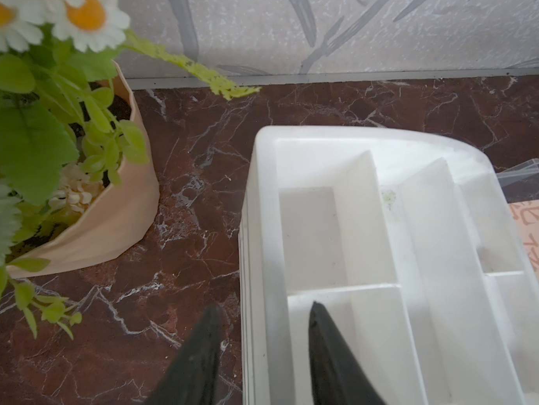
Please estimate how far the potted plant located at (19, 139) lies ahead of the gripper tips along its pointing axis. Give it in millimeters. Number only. 59
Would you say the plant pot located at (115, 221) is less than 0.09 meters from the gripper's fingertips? no
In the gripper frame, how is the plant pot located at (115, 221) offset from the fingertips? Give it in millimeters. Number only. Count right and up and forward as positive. -127, -52, 120
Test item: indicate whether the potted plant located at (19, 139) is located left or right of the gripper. left
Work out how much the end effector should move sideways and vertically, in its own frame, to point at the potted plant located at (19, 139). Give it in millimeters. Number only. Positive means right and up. -121, 42
